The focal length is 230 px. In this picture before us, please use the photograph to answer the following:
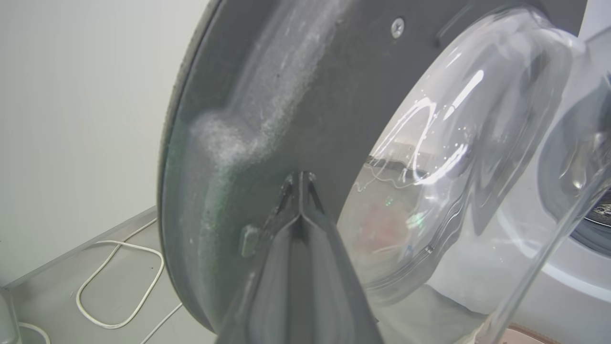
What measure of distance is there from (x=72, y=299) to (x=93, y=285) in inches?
2.03

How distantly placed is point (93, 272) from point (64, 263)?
103mm

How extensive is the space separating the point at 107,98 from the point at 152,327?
1.805 feet

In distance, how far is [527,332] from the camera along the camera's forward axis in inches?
16.22

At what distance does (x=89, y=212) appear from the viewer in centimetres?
61.9

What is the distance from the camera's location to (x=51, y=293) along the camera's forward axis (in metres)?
0.574

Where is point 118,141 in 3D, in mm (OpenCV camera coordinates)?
(-474, -63, 590)

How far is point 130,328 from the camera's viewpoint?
0.528 meters

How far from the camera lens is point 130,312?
557mm

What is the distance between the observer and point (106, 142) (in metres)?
0.573

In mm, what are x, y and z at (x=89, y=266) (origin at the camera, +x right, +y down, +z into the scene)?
(-608, 289, 642)

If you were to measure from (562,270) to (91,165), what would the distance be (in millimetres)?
1051

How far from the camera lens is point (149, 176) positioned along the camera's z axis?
69.2 centimetres

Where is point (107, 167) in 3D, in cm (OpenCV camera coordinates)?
(-51.3, 0.5, 59.9)

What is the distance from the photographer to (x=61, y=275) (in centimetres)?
61.3

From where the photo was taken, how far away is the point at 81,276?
0.618 meters

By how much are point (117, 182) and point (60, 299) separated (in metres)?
0.327

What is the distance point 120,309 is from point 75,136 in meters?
0.434
